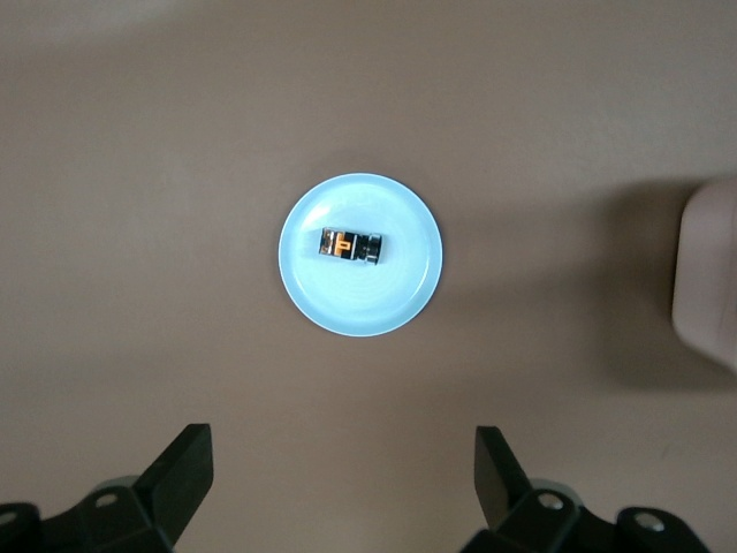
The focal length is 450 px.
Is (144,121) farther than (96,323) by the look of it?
No

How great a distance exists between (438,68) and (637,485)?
0.57m

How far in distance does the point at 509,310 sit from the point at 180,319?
0.39 m

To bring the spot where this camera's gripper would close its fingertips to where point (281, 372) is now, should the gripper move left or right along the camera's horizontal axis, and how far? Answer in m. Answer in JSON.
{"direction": "left", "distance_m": 0.100}

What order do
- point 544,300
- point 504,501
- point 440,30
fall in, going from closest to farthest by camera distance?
1. point 504,501
2. point 440,30
3. point 544,300

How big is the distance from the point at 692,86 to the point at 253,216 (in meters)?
0.51

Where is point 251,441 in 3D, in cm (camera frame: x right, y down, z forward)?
(-15.1, 20.1, 55.7)

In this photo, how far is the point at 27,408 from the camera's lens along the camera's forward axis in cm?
55.0

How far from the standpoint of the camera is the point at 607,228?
0.52 m

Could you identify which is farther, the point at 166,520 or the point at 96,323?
the point at 96,323

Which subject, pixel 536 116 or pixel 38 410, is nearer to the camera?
pixel 536 116

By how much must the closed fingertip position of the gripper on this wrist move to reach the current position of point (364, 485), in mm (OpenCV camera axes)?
(0, 198, 403)

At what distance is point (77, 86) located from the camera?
1.616 ft

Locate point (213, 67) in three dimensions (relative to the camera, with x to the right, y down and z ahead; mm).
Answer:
(-175, -236, 490)

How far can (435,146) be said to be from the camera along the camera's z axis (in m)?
0.50

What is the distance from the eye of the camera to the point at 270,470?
56.3 centimetres

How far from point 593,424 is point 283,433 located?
38.7 cm

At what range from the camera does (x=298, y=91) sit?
49.4 cm

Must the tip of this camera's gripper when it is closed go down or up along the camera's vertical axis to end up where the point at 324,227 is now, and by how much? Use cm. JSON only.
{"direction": "up", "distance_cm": 12.3}

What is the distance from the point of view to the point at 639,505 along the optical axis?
0.57 metres

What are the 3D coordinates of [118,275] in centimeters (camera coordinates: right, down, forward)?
(-30.1, -0.7, 52.5)

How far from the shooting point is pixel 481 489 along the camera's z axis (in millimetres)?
141

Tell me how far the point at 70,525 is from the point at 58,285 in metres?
0.53

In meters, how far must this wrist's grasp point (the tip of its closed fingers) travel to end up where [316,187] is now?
0.37

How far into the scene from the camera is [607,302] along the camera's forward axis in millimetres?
530

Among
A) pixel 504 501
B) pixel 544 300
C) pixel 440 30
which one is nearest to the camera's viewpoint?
pixel 504 501

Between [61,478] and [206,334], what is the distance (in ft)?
0.90
